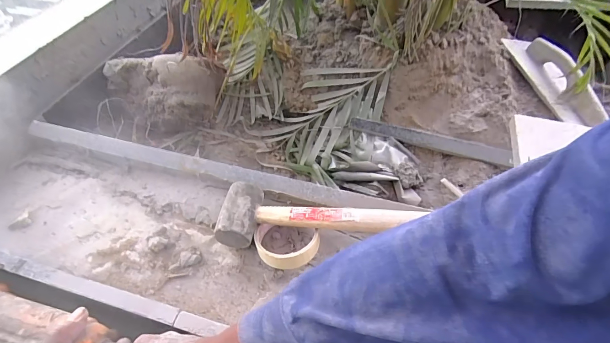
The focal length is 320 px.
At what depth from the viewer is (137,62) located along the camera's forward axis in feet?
2.10

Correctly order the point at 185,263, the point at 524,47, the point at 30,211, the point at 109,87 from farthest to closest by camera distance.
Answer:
1. the point at 524,47
2. the point at 109,87
3. the point at 30,211
4. the point at 185,263

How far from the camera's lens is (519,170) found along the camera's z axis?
0.21 metres

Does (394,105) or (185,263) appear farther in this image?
(394,105)

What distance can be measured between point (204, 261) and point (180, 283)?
0.04 metres

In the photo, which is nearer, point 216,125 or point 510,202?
point 510,202

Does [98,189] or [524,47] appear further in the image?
[524,47]

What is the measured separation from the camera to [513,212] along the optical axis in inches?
7.66

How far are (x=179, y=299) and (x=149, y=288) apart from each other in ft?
0.15

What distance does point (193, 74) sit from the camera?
2.036ft

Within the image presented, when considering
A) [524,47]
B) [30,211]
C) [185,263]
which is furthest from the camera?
[524,47]

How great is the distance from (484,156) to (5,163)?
2.767ft

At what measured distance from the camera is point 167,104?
61.5cm

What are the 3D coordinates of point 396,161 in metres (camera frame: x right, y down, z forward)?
(0.183, -0.021, 0.648)

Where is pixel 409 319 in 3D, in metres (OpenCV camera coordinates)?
(0.070, 0.098, 0.216)

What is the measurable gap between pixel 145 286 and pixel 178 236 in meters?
0.07

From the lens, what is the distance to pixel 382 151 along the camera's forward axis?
2.156 ft

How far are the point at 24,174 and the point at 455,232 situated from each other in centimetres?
63.8

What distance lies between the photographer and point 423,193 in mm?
620

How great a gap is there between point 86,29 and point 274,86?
386 mm

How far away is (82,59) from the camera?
2.081 feet

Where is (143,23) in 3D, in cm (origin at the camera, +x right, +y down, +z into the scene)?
(-38.4, -35.3, 77.3)

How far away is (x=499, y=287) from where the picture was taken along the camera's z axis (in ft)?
0.64
